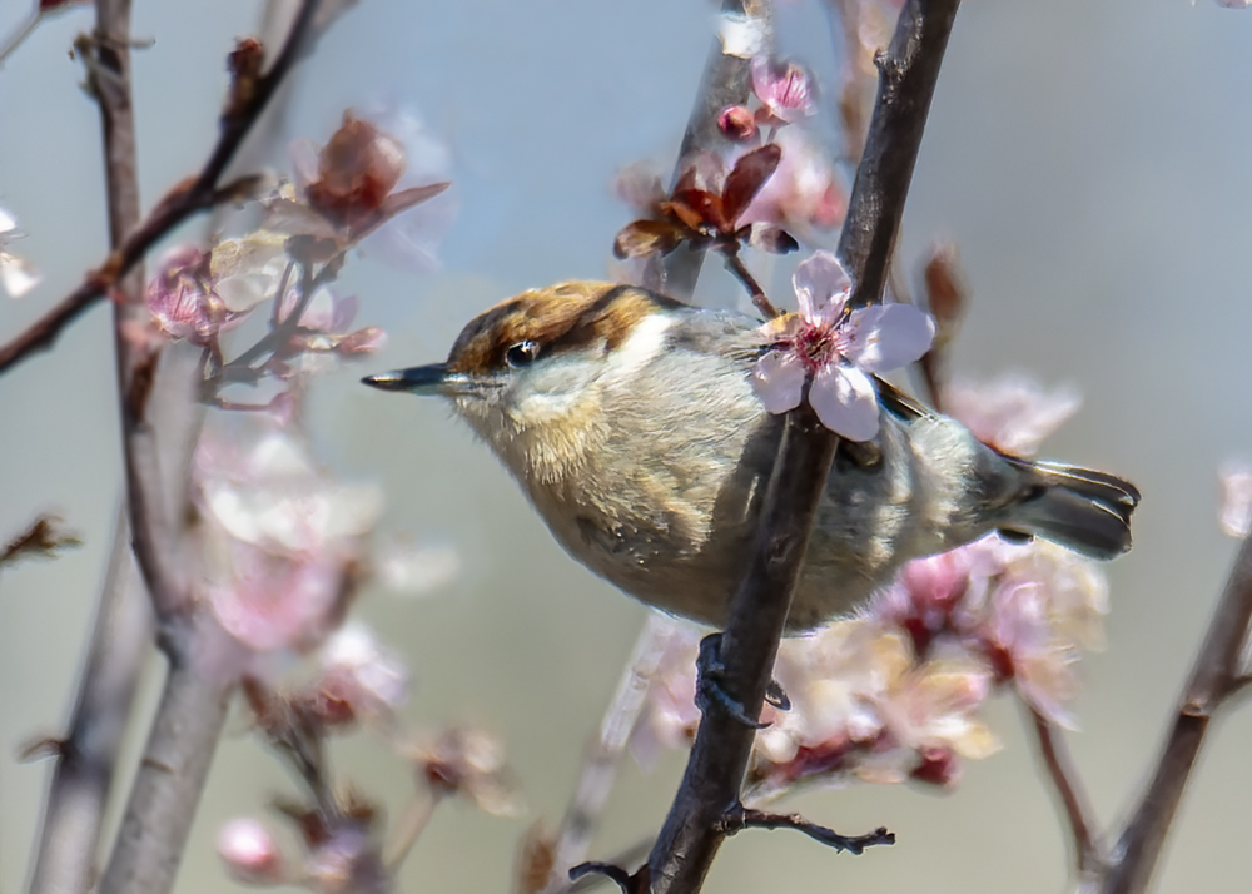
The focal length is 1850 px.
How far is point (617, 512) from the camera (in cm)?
23.6
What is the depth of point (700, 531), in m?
0.231
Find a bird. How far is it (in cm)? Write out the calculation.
Location: (706, 456)
Edges: (368, 381), (1126, 550)
Apparent size = sqrt((1126 - 368)^2 + (550 - 381)^2) = 777 px
True size: about 10.2 cm
Distance from the camera = focal length * true size / apparent size = 1850 * 10.2 / 777 = 24.3 cm
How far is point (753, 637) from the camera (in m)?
0.200
